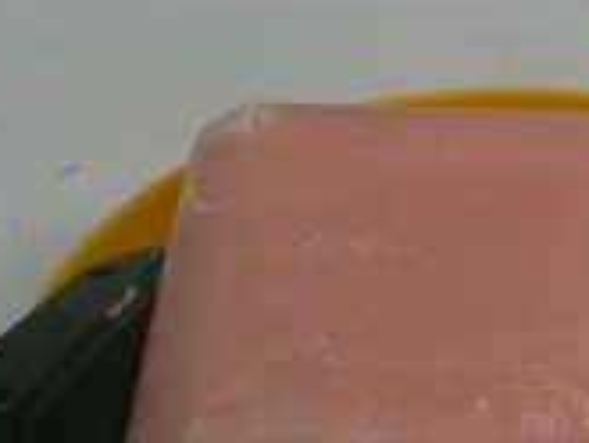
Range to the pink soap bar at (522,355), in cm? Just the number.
7.0
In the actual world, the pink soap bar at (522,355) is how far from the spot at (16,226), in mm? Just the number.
137
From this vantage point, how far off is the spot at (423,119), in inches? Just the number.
3.5
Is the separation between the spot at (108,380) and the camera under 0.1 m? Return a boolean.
true
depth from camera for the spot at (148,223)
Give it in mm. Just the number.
113
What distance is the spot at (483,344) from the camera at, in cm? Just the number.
7.1
